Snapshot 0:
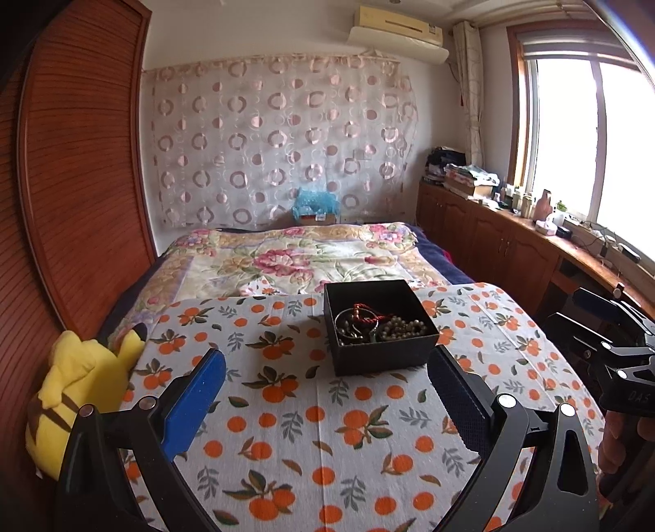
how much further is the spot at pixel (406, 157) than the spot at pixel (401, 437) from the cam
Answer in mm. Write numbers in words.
one thousand seven hundred sixty-seven millimetres
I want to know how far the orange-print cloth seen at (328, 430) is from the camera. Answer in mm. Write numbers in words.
two hundred thirty-one millimetres
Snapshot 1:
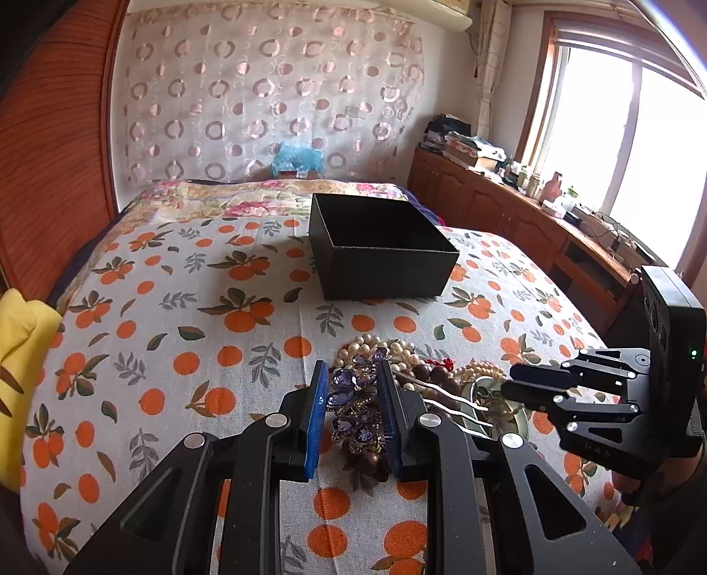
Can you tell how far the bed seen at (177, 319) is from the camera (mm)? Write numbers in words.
one hundred ninety-seven millimetres
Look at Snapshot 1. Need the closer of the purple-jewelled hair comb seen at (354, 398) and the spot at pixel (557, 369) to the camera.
the purple-jewelled hair comb seen at (354, 398)
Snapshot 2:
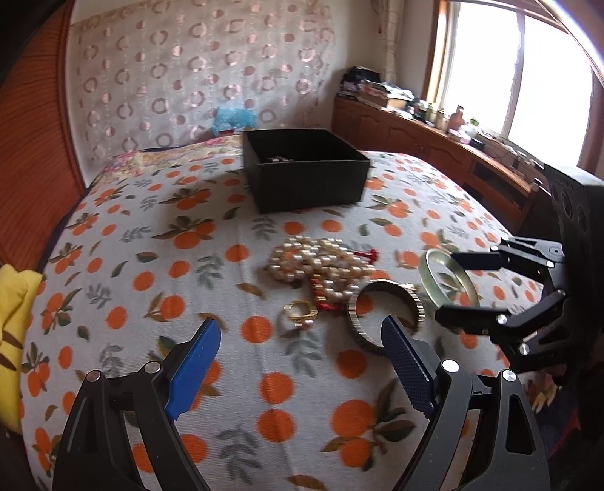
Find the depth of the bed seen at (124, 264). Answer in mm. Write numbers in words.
one hundred seventy-two millimetres
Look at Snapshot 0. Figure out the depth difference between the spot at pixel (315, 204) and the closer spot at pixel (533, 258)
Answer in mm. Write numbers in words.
nine hundred ninety-one millimetres
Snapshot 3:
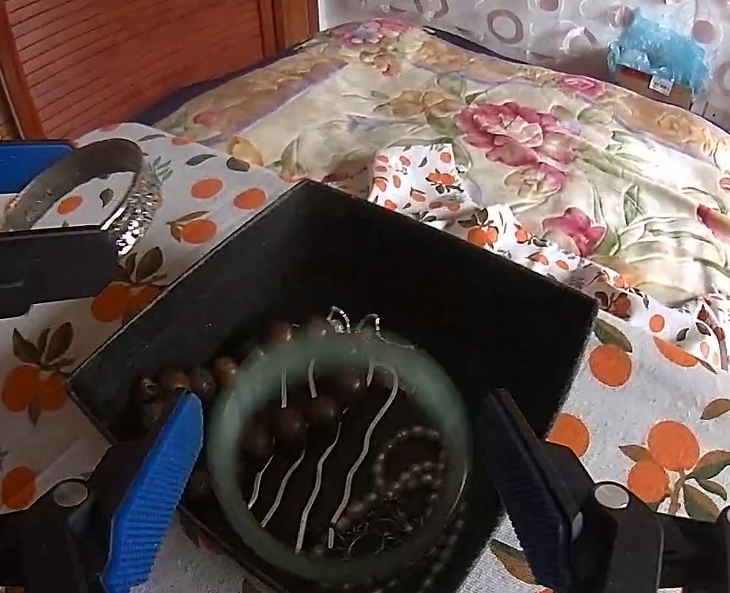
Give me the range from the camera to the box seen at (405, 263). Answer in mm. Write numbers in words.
one hundred eighty-four millimetres
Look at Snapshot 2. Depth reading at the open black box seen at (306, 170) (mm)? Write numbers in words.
two hundred fifteen millimetres
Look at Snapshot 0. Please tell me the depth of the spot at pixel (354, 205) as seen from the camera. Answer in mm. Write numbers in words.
two thousand one hundred fifty-three millimetres
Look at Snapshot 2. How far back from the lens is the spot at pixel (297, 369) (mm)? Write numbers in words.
one hundred thirty-two millimetres
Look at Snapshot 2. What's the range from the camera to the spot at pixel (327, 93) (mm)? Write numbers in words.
one thousand eight hundred thirty-two millimetres
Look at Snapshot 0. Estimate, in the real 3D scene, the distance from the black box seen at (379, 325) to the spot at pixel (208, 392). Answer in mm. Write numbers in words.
two hundred ninety millimetres
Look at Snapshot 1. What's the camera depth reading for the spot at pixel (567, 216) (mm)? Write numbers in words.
one thousand one hundred thirty-nine millimetres
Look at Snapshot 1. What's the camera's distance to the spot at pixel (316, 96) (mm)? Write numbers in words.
one thousand five hundred fifty-nine millimetres
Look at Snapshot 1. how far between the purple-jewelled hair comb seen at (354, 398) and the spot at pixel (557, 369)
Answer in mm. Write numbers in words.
one hundred sixty-one millimetres
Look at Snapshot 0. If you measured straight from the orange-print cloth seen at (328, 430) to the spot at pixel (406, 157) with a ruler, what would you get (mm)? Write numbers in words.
two thousand two hundred sixty-six millimetres
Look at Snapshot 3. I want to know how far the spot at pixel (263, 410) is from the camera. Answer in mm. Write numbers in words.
one hundred seventy-two millimetres
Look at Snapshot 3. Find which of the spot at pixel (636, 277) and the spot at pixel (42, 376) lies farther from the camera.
the spot at pixel (636, 277)
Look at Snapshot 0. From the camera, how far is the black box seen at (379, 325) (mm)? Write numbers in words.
three hundred fifty-two millimetres
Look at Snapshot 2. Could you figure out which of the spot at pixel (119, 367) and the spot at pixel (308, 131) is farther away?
the spot at pixel (308, 131)
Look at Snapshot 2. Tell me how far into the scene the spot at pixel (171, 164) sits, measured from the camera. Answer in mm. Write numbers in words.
nine hundred eighty-eight millimetres
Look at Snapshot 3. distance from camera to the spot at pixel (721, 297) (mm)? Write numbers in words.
five hundred seventy-four millimetres
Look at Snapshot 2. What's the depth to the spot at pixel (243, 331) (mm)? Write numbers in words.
one hundred forty-seven millimetres
